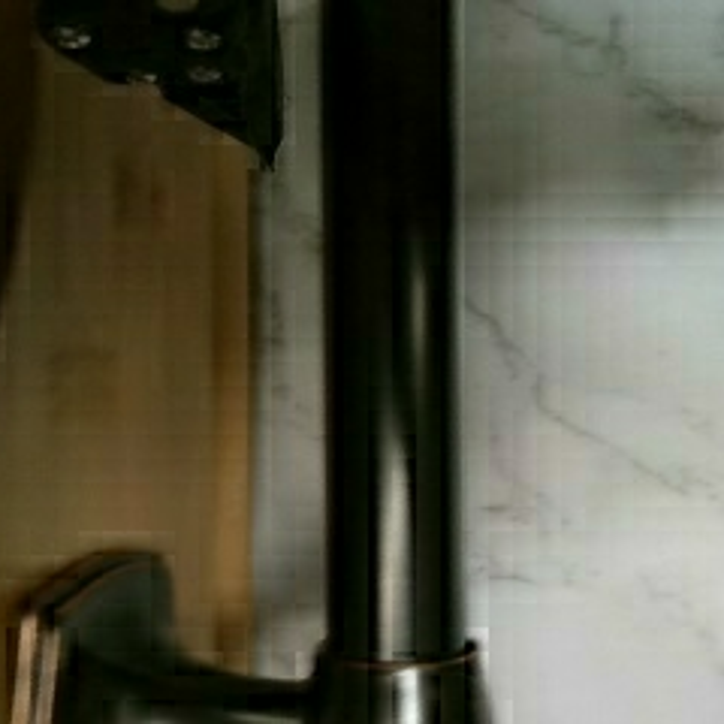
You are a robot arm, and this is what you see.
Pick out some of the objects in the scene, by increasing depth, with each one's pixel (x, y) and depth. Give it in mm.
- black metal bracket: [98, 647], 136 mm
- black metal pole: [387, 64], 137 mm

